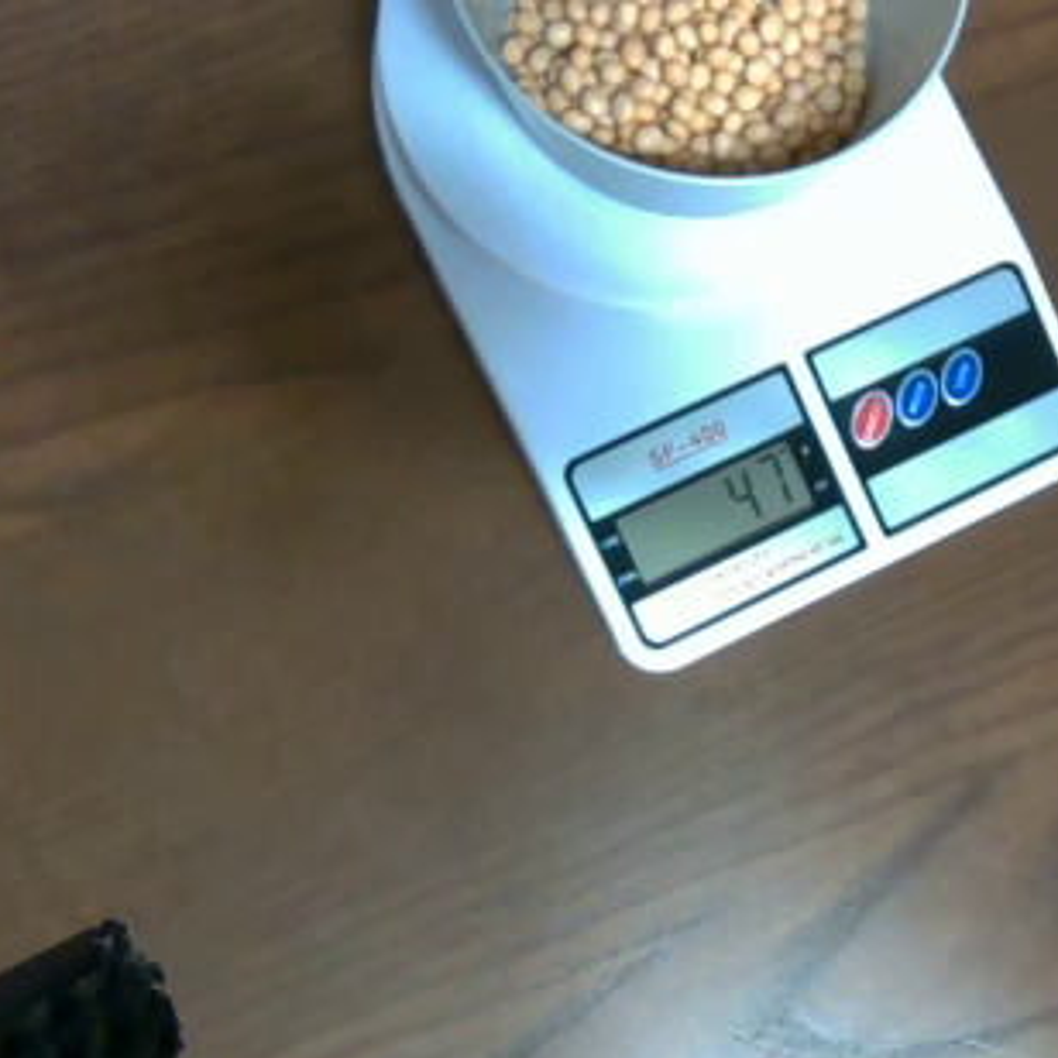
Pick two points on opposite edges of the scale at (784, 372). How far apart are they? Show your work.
Actual size ≈ 15.0 cm
Edge pixels: (482, 359), (964, 125)
Size in pixels = sqrt((964 - 482)^2 + (359 - 125)^2) = 536 px
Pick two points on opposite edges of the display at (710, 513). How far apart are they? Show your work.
Actual size ≈ 5.2 cm
Edge pixels: (628, 552), (799, 472)
Size in pixels = sqrt((799 - 628)^2 + (552 - 472)^2) = 189 px
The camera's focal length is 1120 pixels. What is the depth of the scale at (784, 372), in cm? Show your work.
Depth = focal length * actual size / size in pixels = 1120 * 15.0 / 536 = 31.3 cm
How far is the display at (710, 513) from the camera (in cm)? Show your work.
Depth = focal length * actual size / size in pixels = 1120 * 5.2 / 189 = 30.8 cm
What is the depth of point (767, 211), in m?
0.278
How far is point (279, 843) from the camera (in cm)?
30.1
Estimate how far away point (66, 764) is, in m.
0.296
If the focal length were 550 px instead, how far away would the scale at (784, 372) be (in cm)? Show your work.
Depth = focal length * actual size / size in pixels = 550 * 15.0 / 536 = 15.4 cm
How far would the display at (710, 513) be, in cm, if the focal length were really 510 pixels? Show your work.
Depth = focal length * actual size / size in pixels = 510 * 5.2 / 189 = 14.0 cm
